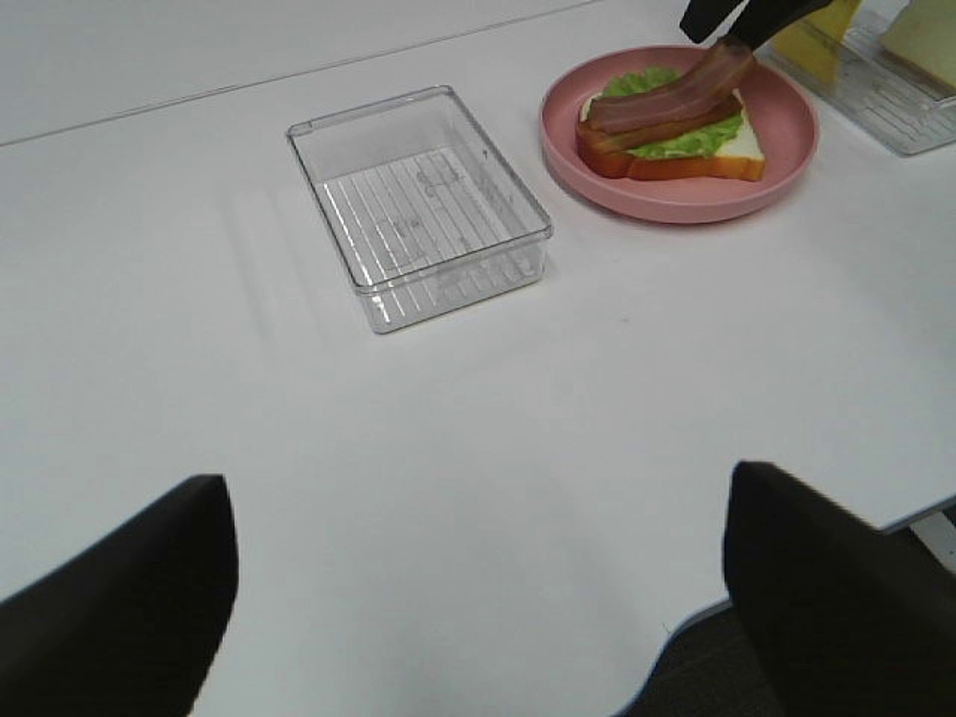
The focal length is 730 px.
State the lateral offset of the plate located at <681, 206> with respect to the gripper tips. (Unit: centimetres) right by 14.9 centimetres
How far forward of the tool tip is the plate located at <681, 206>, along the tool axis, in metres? 0.404 metres
